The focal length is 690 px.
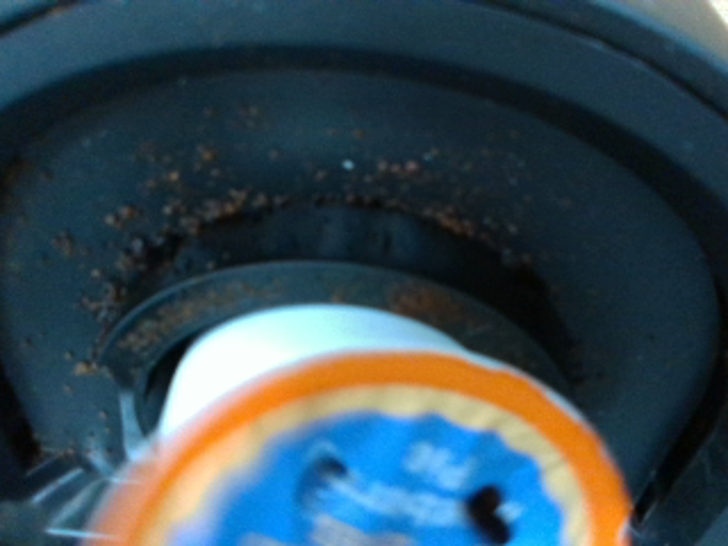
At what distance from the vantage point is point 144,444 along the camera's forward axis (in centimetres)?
9.2

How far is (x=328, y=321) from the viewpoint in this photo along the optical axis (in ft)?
0.24

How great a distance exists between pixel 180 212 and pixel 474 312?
3.3cm

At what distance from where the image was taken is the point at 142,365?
3.17 inches

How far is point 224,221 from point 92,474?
61mm

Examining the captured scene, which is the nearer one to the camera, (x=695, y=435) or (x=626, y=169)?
(x=626, y=169)

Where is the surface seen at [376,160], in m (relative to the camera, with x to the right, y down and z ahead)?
(0.000, -0.011, 0.068)

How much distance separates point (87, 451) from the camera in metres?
0.11

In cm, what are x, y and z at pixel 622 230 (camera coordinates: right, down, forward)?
(2.5, -0.4, 7.2)

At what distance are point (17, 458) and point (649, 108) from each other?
9.9 centimetres

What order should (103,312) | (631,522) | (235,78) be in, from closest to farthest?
1. (235,78)
2. (103,312)
3. (631,522)

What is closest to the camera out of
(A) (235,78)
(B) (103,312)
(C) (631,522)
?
(A) (235,78)

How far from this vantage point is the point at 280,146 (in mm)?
67

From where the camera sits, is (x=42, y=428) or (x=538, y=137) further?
(x=42, y=428)

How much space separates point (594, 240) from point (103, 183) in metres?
0.05

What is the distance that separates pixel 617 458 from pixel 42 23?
0.290ft

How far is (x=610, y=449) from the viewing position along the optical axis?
3.87 inches

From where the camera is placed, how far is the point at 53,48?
0.05m

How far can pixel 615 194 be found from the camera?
0.07 meters

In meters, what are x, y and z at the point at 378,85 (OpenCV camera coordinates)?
(0.000, -0.017, 0.062)

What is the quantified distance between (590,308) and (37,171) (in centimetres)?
6.1

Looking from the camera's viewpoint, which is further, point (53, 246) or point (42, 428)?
point (42, 428)

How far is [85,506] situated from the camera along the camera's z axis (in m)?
0.11
